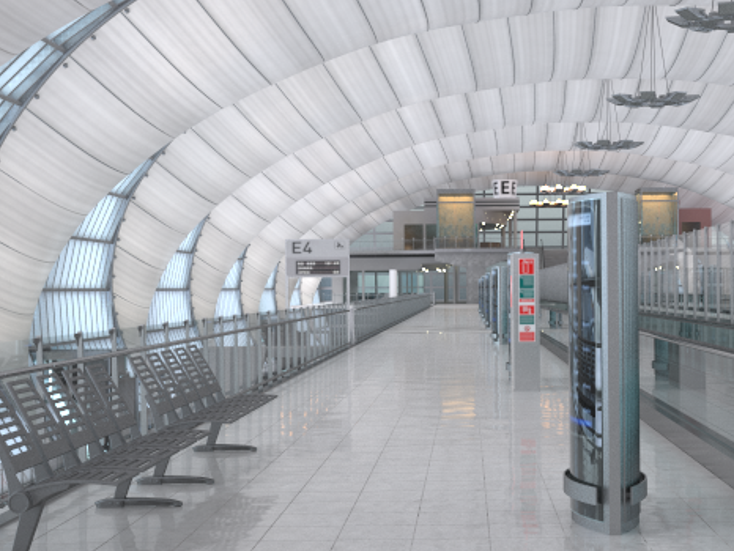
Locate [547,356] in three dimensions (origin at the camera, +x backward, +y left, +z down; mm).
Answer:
(-27410, -3567, 1604)

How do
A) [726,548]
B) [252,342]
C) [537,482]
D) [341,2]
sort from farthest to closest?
[341,2], [252,342], [537,482], [726,548]

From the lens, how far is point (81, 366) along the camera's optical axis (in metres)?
10.4

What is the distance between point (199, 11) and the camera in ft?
149

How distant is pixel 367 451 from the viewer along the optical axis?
11775 mm

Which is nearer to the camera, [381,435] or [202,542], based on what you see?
[202,542]

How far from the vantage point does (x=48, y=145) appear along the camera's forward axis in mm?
47471

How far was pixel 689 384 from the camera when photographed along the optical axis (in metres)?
11.7

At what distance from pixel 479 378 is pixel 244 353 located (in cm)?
446

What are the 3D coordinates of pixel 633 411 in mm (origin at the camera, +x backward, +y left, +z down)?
(-7741, -1498, 765)

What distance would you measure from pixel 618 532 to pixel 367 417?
7.39 m

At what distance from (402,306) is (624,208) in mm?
53016

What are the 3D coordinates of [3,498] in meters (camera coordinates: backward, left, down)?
(-8.73, 2.20, 1.36)

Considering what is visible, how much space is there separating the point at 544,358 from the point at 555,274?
87.9 feet

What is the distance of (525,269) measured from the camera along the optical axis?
1835 cm

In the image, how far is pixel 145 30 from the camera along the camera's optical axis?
149ft

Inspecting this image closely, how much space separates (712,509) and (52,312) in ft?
171

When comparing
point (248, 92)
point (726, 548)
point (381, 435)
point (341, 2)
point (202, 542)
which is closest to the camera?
point (726, 548)

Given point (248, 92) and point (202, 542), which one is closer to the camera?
point (202, 542)

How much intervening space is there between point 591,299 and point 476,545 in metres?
1.50

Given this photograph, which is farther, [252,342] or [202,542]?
[252,342]

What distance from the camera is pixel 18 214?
48.7 m

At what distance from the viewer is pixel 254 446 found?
1230cm
